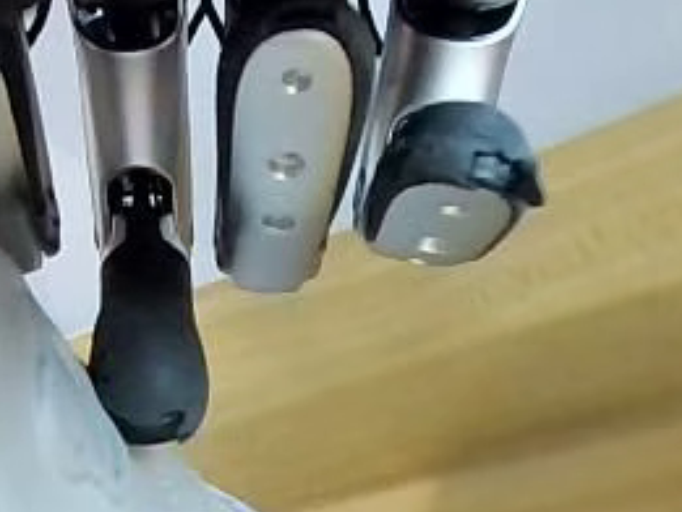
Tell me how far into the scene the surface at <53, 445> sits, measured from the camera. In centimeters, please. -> roughly 7.2 centimeters
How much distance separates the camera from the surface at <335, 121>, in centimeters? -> roughly 9.7 centimeters
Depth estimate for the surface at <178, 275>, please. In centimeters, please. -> roughly 11.7 centimeters
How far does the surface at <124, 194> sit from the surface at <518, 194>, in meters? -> roughly 0.058 meters
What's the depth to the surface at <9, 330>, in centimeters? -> roughly 7.0 centimeters
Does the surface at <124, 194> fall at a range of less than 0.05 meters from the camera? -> no
